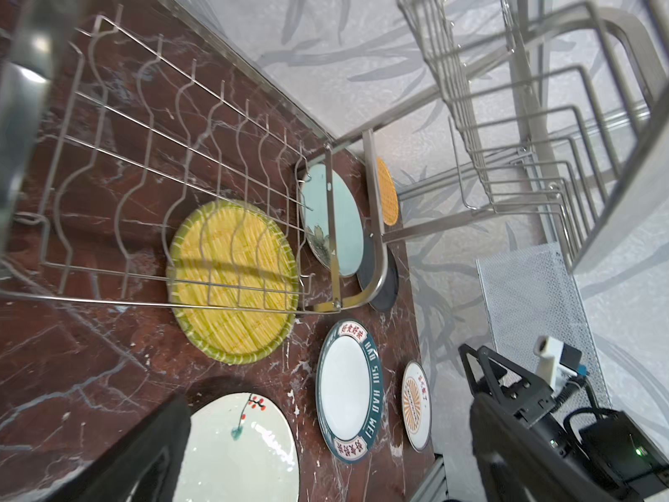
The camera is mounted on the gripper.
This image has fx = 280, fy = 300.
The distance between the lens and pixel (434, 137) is 73.2cm.
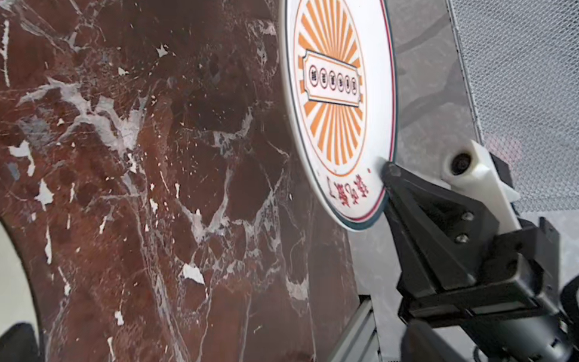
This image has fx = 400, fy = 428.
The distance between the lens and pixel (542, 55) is 59.2cm.
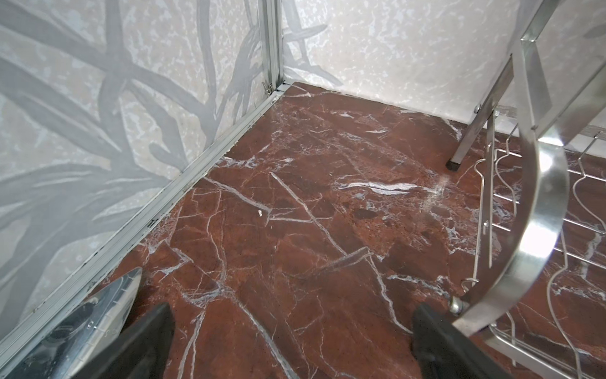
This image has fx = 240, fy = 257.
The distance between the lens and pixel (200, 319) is 20.8cm.
